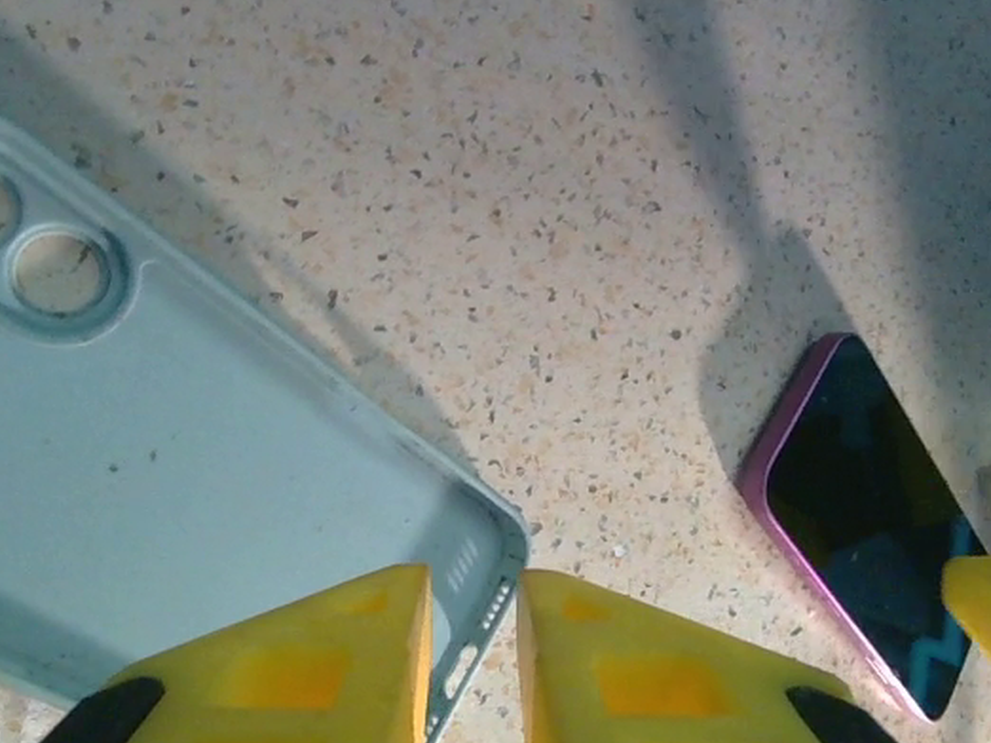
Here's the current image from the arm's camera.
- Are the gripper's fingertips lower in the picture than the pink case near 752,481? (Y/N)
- Y.
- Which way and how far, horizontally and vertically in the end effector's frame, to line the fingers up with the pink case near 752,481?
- Right 84 mm and down 67 mm.
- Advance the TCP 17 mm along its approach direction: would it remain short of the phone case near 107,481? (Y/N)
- Y.
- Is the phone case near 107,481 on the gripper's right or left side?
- Left.
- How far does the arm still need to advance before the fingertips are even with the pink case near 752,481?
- 113 mm.
